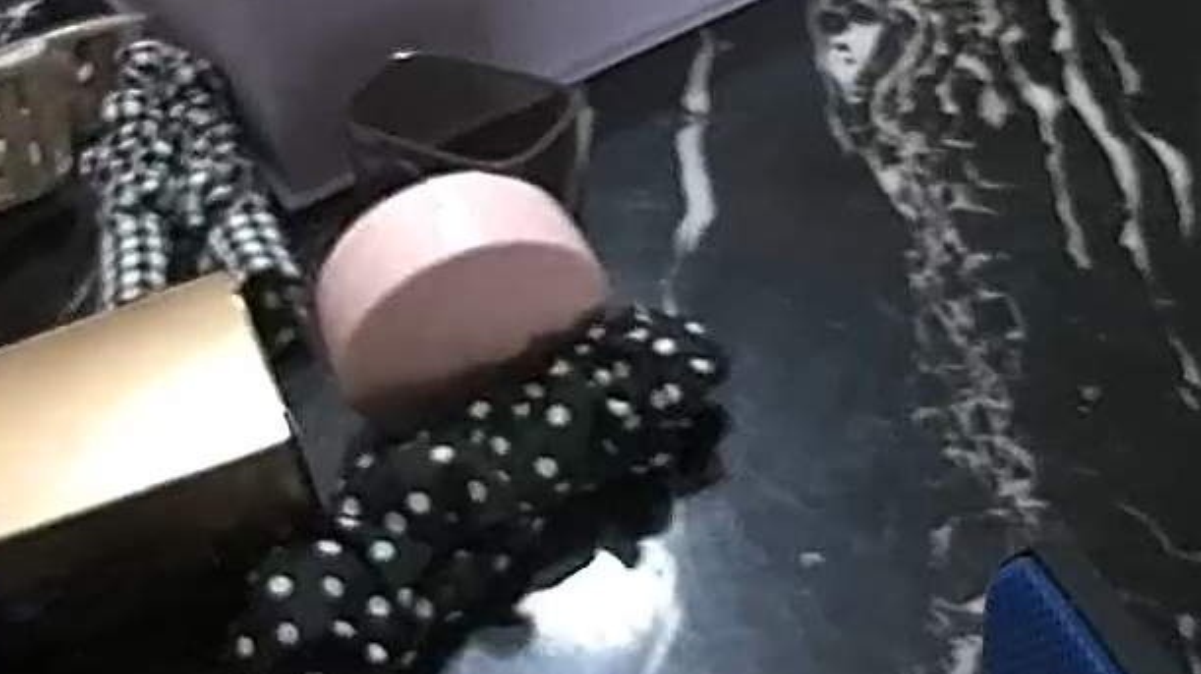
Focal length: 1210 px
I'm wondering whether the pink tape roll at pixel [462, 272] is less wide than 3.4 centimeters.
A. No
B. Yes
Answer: A
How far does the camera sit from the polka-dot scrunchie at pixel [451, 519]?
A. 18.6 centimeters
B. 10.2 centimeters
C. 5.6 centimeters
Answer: A
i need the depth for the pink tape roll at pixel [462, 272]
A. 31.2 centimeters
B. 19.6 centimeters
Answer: B
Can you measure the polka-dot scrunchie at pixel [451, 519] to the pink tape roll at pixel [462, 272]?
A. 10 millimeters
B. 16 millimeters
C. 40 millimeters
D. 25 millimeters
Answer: C
